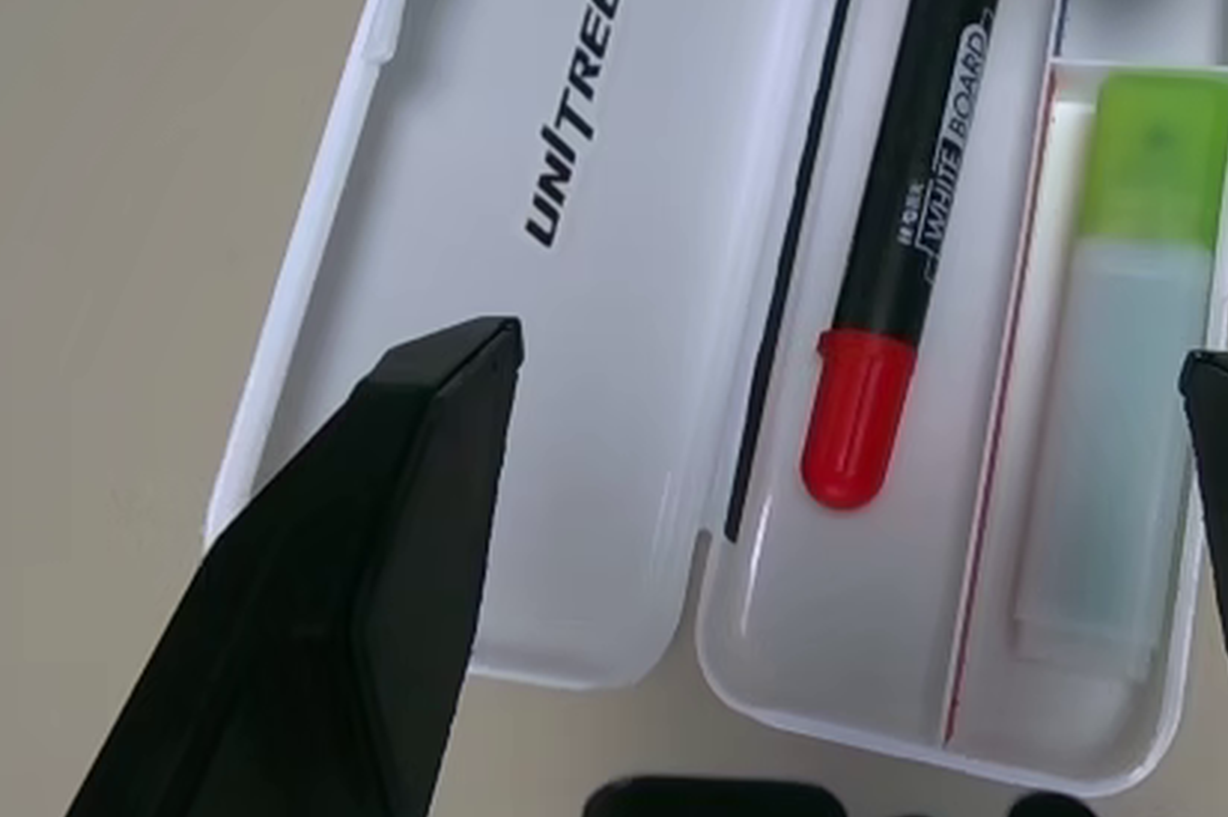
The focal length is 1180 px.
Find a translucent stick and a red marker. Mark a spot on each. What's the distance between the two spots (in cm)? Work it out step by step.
Translucent stick: pixel (1089, 481), depth ≈ 21.6 cm
Red marker: pixel (910, 225), depth ≈ 23.2 cm
Difference across the image ≈ 5.8 cm
Depth difference = 23.2 - 21.6 = 1.6 cm
Total distance = sqrt(difference across the image^2 + depth difference^2) = sqrt(5.8^2 + 1.6^2) = 6.0 cm
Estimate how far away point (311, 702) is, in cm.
7.8
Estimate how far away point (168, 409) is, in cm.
27.6
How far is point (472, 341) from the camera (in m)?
0.112
